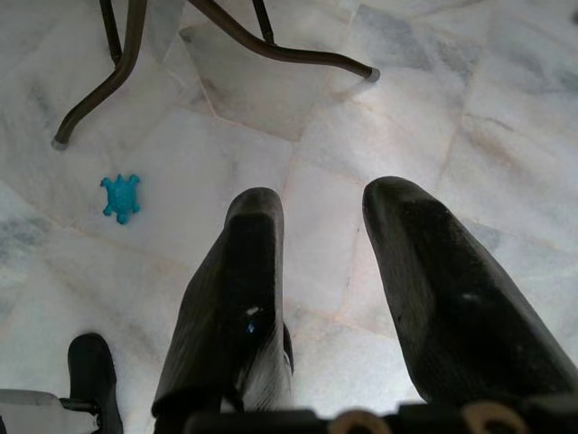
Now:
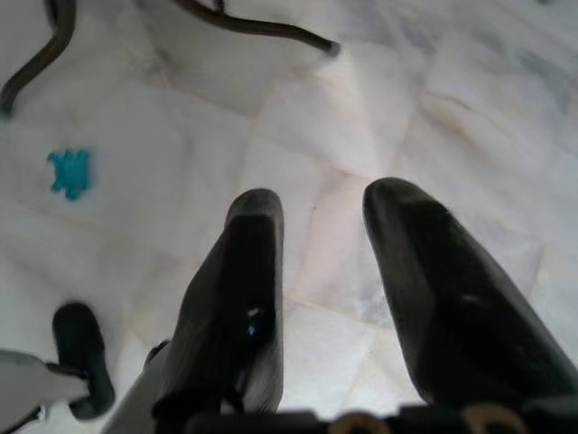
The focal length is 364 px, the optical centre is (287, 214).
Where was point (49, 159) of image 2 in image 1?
[101, 184]
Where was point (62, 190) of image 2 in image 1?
[113, 214]
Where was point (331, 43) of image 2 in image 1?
[371, 69]
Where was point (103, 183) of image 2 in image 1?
[151, 206]
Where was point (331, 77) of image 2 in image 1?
[371, 101]
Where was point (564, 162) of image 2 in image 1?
out of view
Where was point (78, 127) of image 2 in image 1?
[128, 154]
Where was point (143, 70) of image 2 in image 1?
[189, 100]
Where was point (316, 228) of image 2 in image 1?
[360, 250]
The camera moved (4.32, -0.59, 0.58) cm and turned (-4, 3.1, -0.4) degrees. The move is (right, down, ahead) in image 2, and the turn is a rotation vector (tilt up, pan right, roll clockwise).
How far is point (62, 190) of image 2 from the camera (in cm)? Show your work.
Same point in image 1: (113, 214)
Lens distortion: small
With the camera's turn undone = (113, 214) rotated by (4, -3.1, 0.4) degrees = (88, 187)
Disparity in x = 88 - 62 = 26 px
Pixels from centre = 88 - 287 = -199 px
Depth = (focal length · move right - pixels from centre · move ahead) / disparity = (364 · 4.32 - (-199) · 0.58) / 26 = (1572.48 - (-115.42)) / 26 = 1687.9 / 26 = 64.9 cm
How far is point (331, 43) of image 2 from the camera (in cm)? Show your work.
Same point in image 1: (371, 69)
Lens distortion: small
With the camera's turn undone = (371, 69) rotated by (4, -3.1, 0.4) degrees = (354, 41)
Disparity in x = 354 - 331 = 23 px
Pixels from centre = 354 - 287 = 67 px
Depth = (focal length · move right - pixels from centre · move ahead) / disparity = (364 · 4.32 - 67 · 0.58) / 23 = (1572.48 - 38.86) / 23 = 1533.62 / 23 = 66.7 cm
